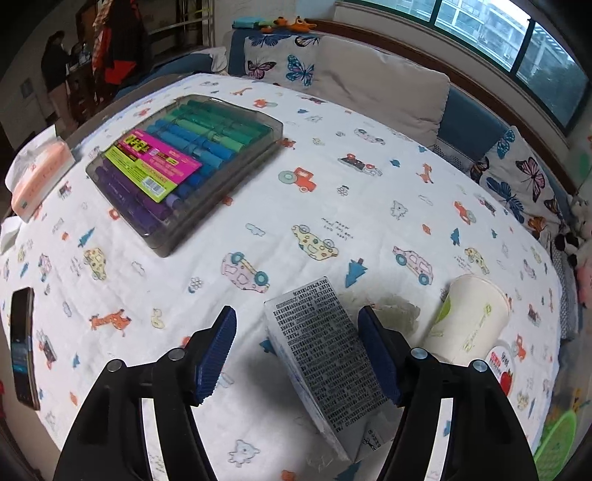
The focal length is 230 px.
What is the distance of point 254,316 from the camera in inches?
7.02

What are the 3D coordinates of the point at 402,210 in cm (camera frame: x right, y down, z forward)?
(12.7, -4.9, 24.7)

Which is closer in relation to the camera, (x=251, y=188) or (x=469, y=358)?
(x=469, y=358)

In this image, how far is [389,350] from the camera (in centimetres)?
7.9

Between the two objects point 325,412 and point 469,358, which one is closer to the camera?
point 325,412

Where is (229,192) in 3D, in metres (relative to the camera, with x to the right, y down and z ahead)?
(-0.072, -0.065, 0.237)

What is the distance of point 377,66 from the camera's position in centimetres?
63.7

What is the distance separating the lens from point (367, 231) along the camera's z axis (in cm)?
22.7

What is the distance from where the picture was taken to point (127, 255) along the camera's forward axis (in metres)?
0.188

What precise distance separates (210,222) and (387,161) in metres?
0.249

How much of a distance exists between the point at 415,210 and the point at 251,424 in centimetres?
28.2

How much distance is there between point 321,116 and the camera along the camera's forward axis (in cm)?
33.0

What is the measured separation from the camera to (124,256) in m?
0.187

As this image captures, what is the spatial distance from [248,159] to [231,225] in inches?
3.04

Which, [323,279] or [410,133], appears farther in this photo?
[410,133]

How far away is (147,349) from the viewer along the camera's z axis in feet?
0.491

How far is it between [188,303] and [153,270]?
5.1cm

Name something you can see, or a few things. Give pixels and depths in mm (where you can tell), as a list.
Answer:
- tipped paper cup (470, 322): 132 mm
- marker case (185, 167): 192 mm
- phone (24, 348)
- small carton box (329, 363): 107 mm
- crumpled tissue (392, 311)
- tissue pack (41, 170)
